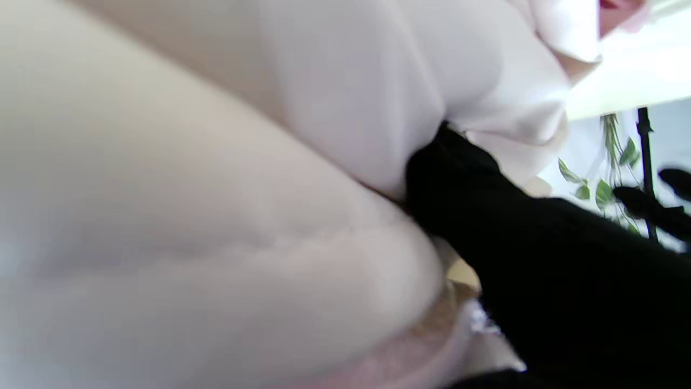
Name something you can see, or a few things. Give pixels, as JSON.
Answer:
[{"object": "bag", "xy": [346, 80]}]

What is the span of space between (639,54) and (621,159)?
683 mm

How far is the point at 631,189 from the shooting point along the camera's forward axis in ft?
0.744

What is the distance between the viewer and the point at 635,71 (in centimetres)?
32.9

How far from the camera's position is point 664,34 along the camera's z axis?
0.230 m

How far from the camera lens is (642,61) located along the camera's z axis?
29.6cm

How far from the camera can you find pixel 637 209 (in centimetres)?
22.4

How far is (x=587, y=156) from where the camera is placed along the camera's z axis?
0.736 metres

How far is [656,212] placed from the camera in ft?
0.710

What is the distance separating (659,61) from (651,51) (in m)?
0.064

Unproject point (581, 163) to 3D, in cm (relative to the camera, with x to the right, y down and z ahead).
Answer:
(62.0, -7.6, 72.8)

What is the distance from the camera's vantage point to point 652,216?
219mm

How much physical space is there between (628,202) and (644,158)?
0.839 m

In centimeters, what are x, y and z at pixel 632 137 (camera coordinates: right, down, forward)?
(80.8, -15.2, 78.2)
